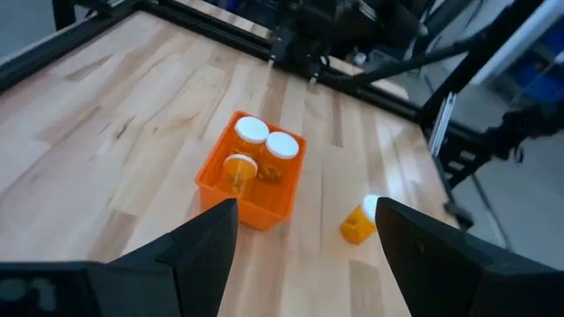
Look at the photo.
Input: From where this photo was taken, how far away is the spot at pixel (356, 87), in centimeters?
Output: I'd estimate 70.1 centimeters.
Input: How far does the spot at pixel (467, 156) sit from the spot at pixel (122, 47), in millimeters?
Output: The distance is about 866 millimeters.
